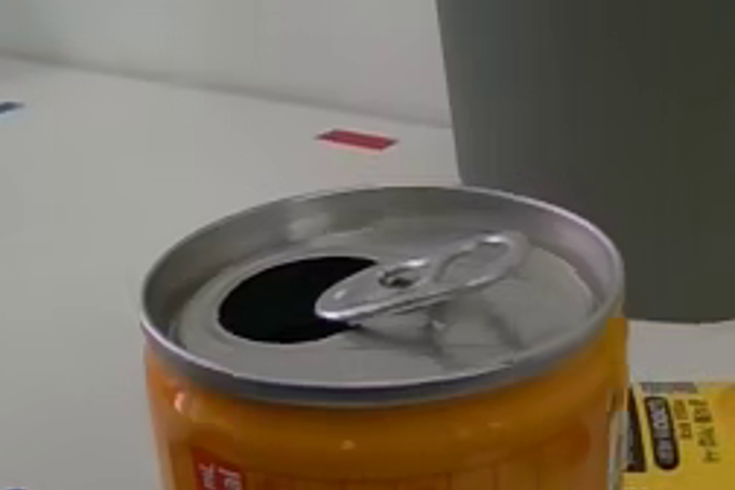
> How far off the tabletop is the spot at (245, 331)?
Measured up from the tabletop, the spot at (245, 331) is at 5.3 inches.
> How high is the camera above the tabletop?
The camera is 7.3 inches above the tabletop.
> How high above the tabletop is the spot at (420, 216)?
The spot at (420, 216) is 5.3 inches above the tabletop.
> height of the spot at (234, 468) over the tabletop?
The spot at (234, 468) is 5.0 inches above the tabletop.
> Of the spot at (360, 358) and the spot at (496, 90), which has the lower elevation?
The one that's lower is the spot at (496, 90).
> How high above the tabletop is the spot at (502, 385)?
Relative to the tabletop, the height of the spot at (502, 385) is 5.3 inches.
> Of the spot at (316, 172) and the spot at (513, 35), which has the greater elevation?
Of the spot at (316, 172) and the spot at (513, 35), the spot at (513, 35) is higher.
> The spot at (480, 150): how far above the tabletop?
The spot at (480, 150) is 2.1 inches above the tabletop.
